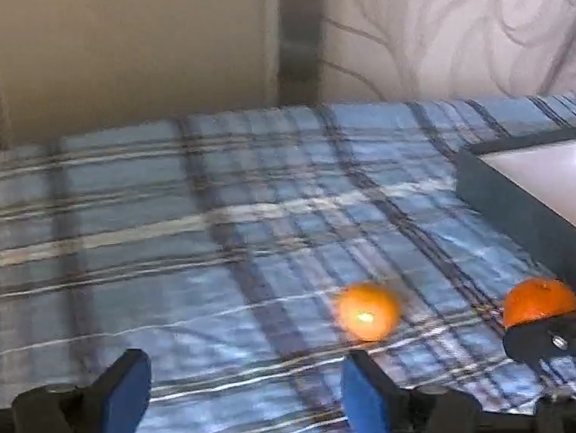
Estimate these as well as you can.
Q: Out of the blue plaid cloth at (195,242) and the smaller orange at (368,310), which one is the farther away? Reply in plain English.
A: The blue plaid cloth is farther.
